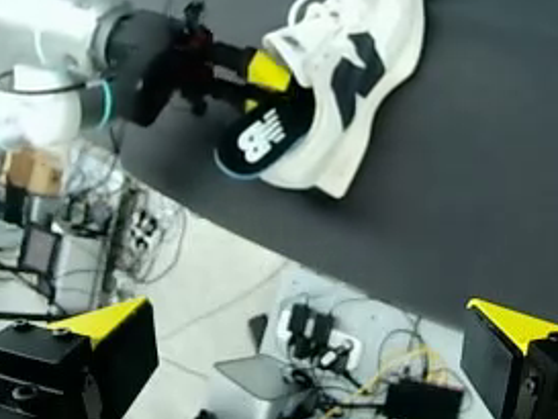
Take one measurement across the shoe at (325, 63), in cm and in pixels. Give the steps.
Physical span ≈ 13.3 cm
Edge pixels: (272, 33), (385, 96)
Span in pixels = √((385 - 272)² + (96 - 33)²) = 129 px
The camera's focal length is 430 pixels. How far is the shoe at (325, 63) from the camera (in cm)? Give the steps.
Depth = focal length × physical span / span in pixels = 430 × 13.3 / 129 = 44.3 cm
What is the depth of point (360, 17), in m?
0.426
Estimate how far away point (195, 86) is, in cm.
43.2
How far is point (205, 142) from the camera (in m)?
0.623
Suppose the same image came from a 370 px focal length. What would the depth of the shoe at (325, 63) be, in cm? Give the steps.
Depth = focal length × physical span / span in pixels = 370 × 13.3 / 129 = 38.1 cm
